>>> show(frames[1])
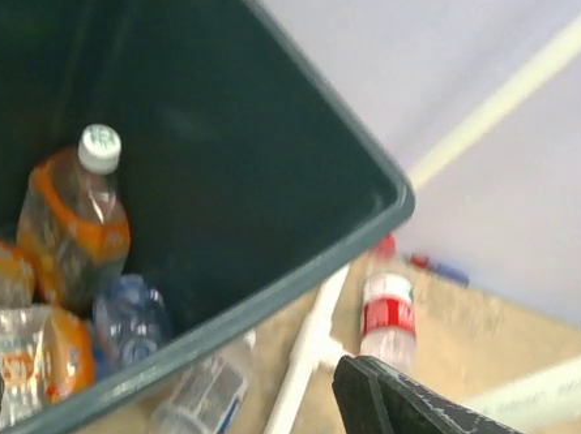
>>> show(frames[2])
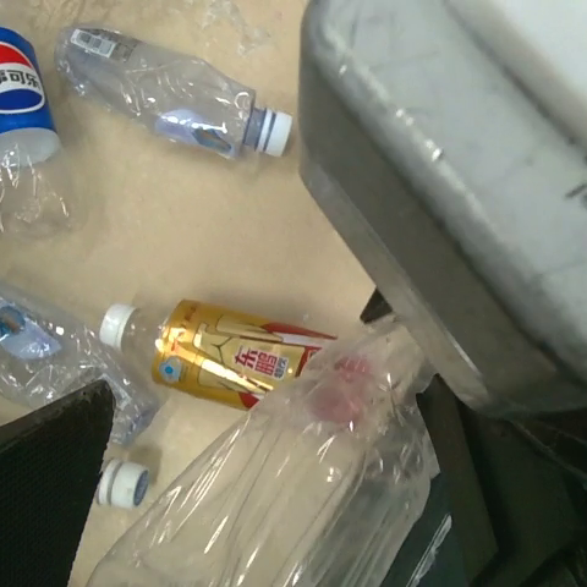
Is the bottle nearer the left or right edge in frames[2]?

left

